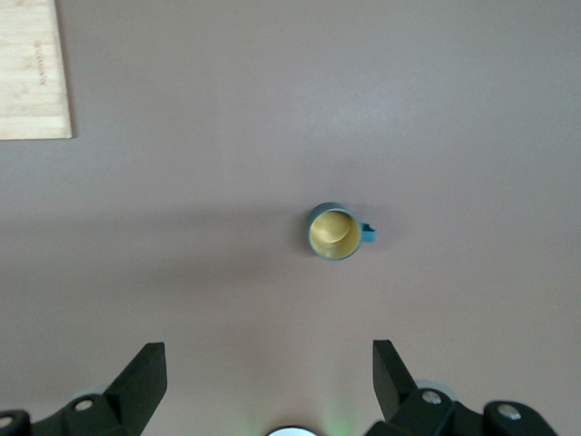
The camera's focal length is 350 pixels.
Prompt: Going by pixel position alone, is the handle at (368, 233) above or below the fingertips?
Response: above

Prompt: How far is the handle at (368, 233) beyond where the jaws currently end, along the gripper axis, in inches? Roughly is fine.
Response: 17

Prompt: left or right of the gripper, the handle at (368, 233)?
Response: right

